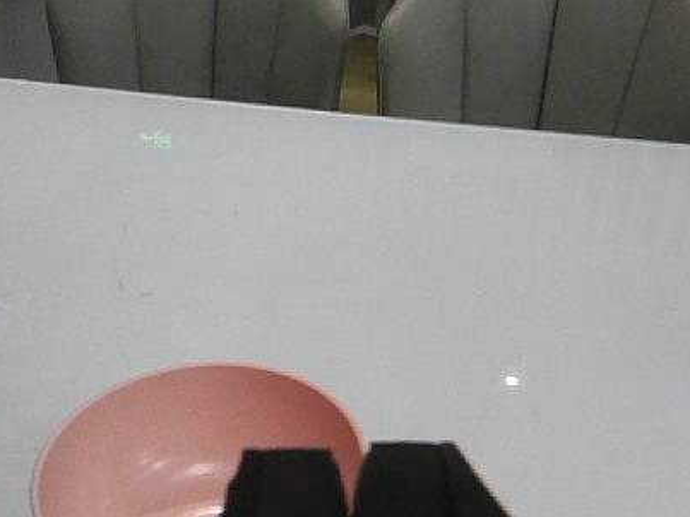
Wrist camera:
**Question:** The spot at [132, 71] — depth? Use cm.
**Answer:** 136.3 cm

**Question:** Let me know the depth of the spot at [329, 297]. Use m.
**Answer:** 0.571 m

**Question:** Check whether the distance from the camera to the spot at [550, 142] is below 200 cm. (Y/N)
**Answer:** Y

